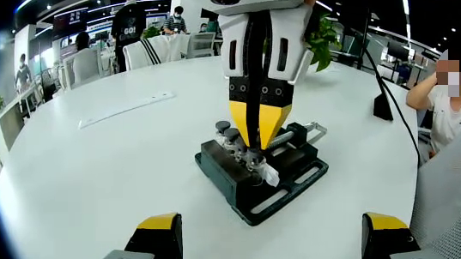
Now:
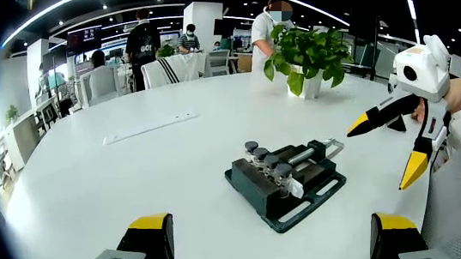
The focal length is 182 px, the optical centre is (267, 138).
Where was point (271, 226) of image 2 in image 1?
[242, 218]
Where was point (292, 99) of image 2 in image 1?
hidden
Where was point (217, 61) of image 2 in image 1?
[202, 43]
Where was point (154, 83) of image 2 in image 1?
[135, 64]
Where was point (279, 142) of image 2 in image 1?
hidden
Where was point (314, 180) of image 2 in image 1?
[293, 166]
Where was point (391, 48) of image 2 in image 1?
[381, 40]
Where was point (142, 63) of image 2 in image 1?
[124, 45]
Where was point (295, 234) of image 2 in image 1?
[270, 226]
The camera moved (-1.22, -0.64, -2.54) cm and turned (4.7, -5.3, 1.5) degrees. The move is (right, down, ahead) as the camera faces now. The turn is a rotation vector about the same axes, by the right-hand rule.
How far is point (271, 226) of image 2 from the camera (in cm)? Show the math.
In image 1: (242, 218)
Lens distortion: too large to triangulate
Depth ≈ 19.8 cm
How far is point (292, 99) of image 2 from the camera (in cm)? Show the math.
In image 1: hidden, so can't triangulate
Depth ≈ 69.8 cm
